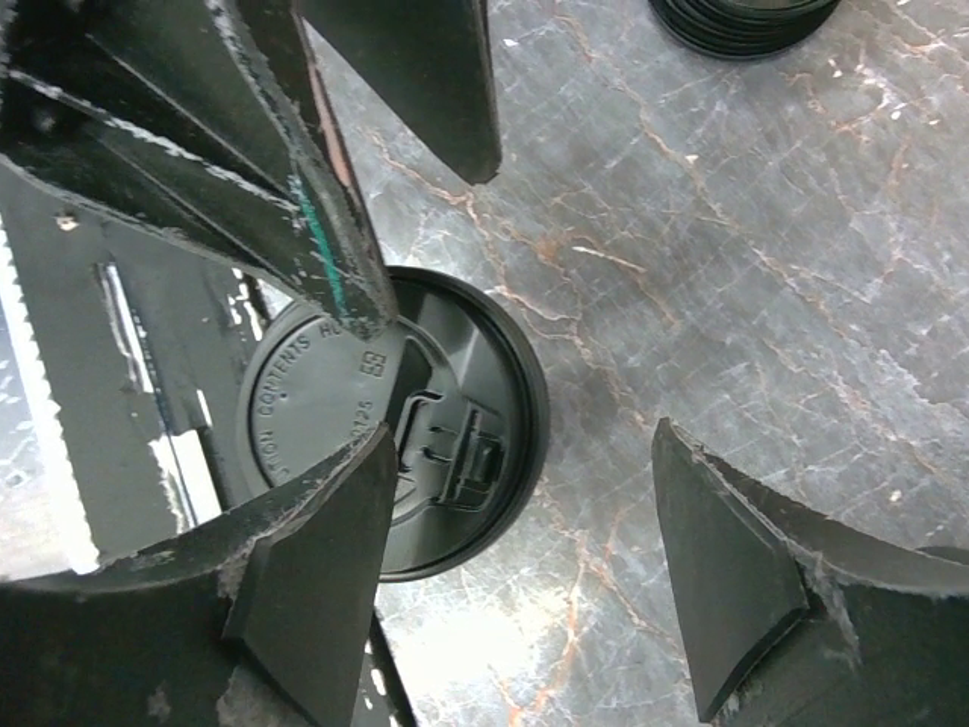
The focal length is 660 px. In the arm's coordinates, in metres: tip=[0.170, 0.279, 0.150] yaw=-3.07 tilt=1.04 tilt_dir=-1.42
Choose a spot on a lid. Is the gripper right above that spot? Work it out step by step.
Lid: pixel (441, 379)
Going straight down, the gripper lands at: (535, 442)
Error right in the image ≈ -0.024 m
Error up in the image ≈ 0.016 m
Image right, in the arm's axes = (cos(yaw), sin(yaw)) = (cos(-3.07), sin(-3.07)) = (-0.997, -0.072)
Image up, in the arm's axes = (-sin(yaw), cos(yaw)) = (0.072, -0.997)
Move = error right × image right + error up × image up = -0.024 × (-0.997, -0.072) + 0.016 × (0.072, -0.997) = (0.025, -0.014) m
Goal = tip + move = (0.170, 0.279) + (0.025, -0.014) = (0.195, 0.265) m
Length of the move = √(0.025² + (-0.014)²) = 0.029 m
Lined up (within 0.02 m)? 0.029 ≥ 0.02, so no
